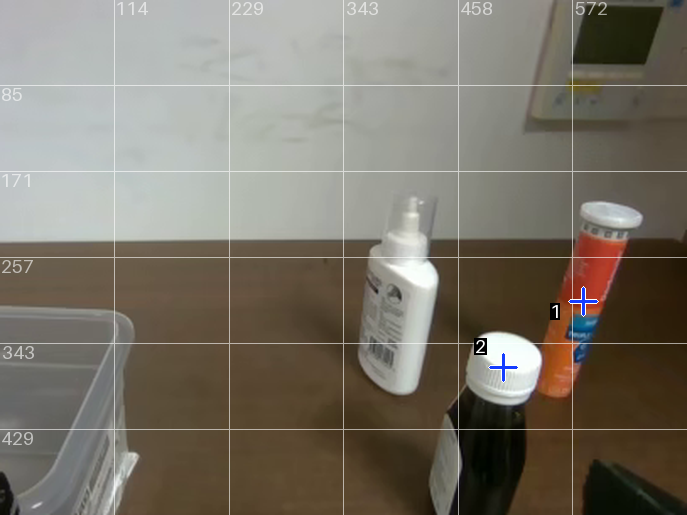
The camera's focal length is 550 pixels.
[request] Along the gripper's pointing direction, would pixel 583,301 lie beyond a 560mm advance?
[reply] No
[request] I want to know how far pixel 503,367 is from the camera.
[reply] ~235mm
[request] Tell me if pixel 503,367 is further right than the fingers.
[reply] Yes
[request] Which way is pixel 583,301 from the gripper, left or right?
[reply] Right
